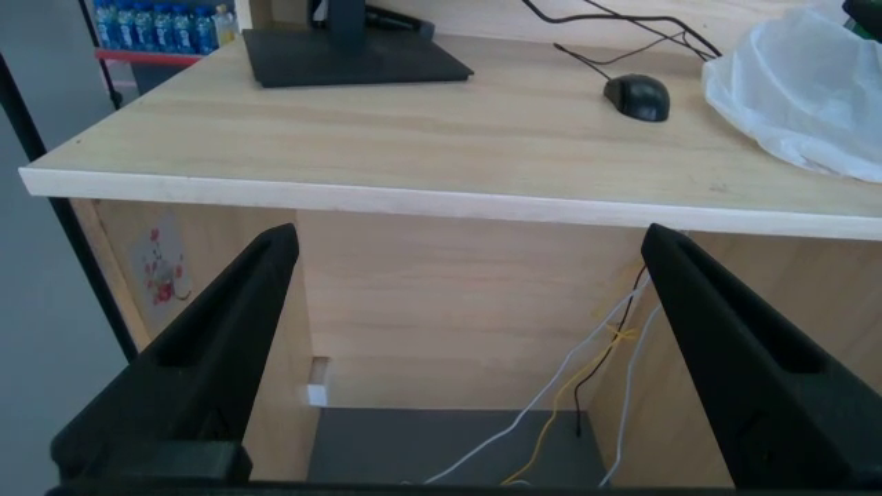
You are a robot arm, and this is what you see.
**Scanning sideways across the image, starting from which edge, left or right, would the mouse at pixel (636, 91) turn up sooner?**
right

**Suppose the picture is rotated 270 degrees clockwise. Is the mouse at pixel (636, 91) then in the top or bottom half?**
top

